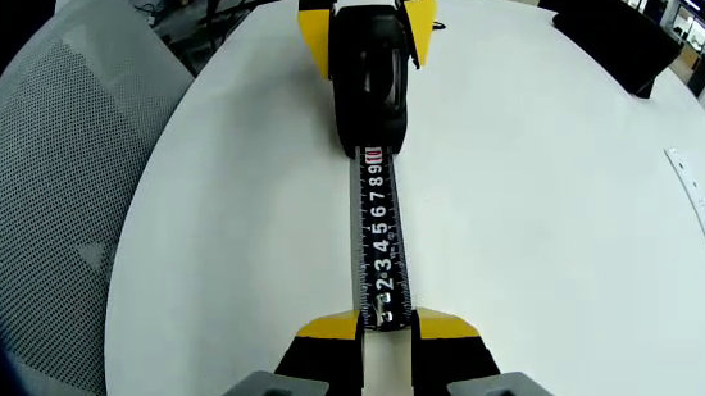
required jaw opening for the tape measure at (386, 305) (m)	0.02
